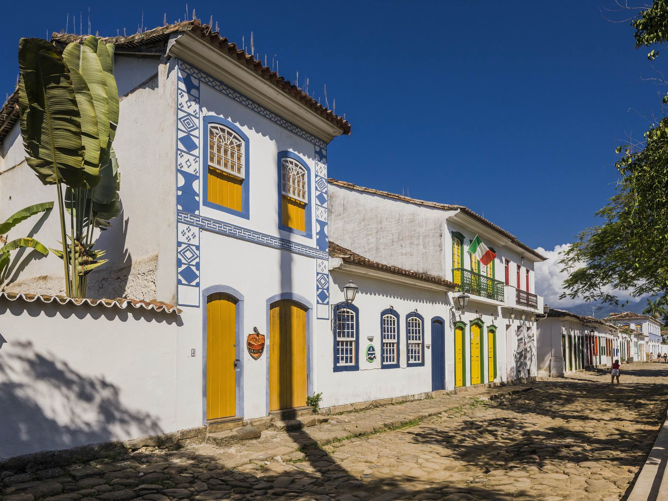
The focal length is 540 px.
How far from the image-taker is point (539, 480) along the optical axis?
6.49 m

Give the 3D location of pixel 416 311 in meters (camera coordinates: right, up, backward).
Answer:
(2.28, -1.69, -15.18)

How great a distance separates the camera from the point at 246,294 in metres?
9.32

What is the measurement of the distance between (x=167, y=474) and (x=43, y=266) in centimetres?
619

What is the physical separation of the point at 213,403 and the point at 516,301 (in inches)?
690

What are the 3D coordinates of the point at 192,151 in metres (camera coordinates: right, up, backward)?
(-2.22, 1.56, -8.48)

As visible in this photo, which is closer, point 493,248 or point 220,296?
point 220,296

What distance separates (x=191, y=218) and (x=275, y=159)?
2.74m

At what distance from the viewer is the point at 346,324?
12.4 metres

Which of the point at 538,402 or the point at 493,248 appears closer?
the point at 538,402

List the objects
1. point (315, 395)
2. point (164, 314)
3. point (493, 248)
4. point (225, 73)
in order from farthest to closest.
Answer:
point (493, 248), point (315, 395), point (225, 73), point (164, 314)

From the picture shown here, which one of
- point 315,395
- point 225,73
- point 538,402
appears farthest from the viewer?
point 538,402

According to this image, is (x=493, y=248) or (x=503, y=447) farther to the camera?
(x=493, y=248)

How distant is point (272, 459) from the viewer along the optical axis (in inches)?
295

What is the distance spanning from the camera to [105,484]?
5777mm

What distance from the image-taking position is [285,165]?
427 inches

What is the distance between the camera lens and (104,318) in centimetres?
700

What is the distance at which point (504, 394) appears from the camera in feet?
57.0

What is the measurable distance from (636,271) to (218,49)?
1401cm

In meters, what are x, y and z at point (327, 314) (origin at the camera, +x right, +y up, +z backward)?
(-0.14, -1.35, -11.58)

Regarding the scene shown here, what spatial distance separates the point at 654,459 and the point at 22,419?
7503 millimetres

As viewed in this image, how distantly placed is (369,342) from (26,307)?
8289 millimetres

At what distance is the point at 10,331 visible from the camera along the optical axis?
6.02m
